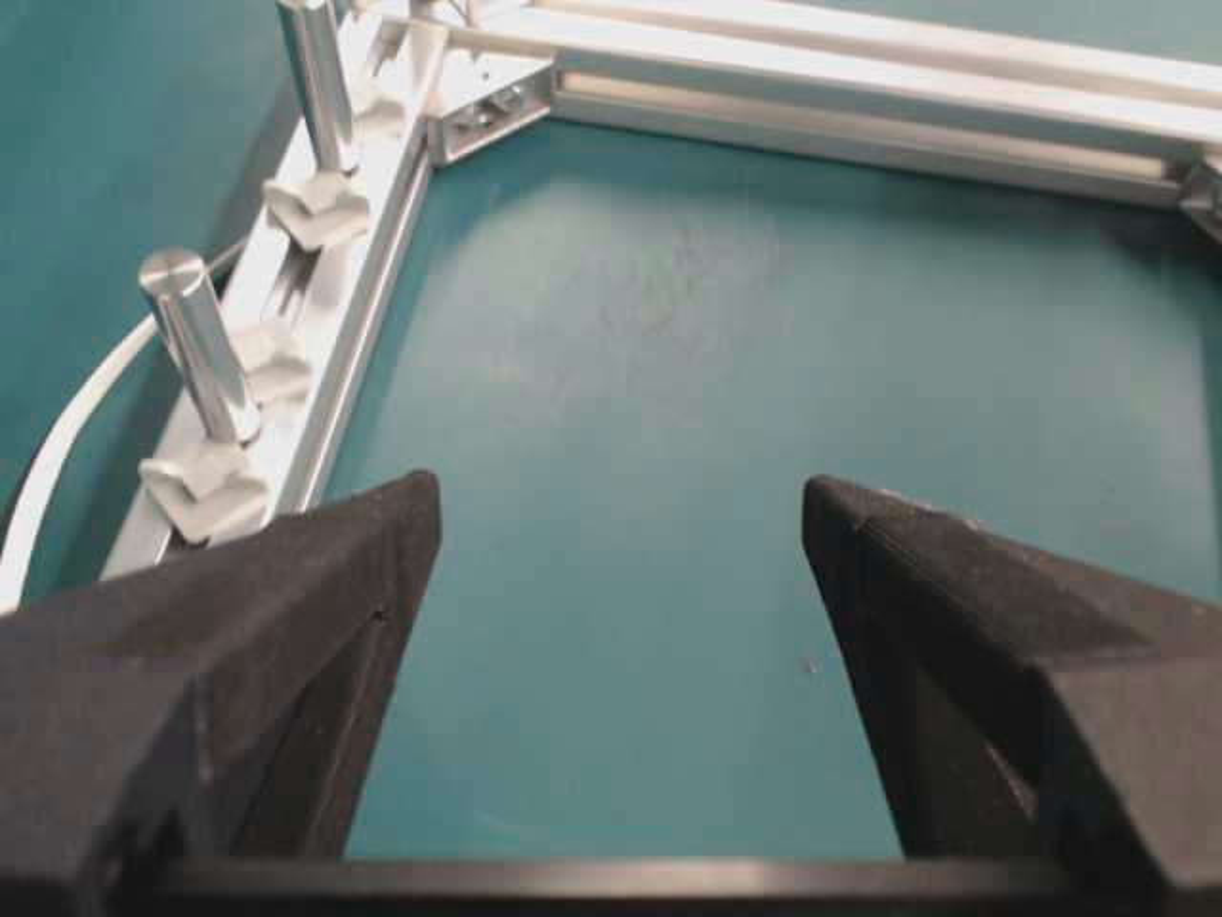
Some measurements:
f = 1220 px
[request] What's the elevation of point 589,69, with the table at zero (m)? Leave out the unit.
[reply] 0.019
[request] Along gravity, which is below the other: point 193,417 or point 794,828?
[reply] point 794,828
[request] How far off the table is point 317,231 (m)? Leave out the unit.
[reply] 0.032
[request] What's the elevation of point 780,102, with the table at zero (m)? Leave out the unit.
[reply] 0.016
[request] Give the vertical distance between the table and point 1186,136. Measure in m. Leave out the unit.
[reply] 0.027
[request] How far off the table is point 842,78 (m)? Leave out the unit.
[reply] 0.029
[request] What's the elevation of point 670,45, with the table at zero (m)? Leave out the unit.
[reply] 0.029
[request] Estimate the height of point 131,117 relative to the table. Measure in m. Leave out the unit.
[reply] 0.000
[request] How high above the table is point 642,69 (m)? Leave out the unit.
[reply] 0.022
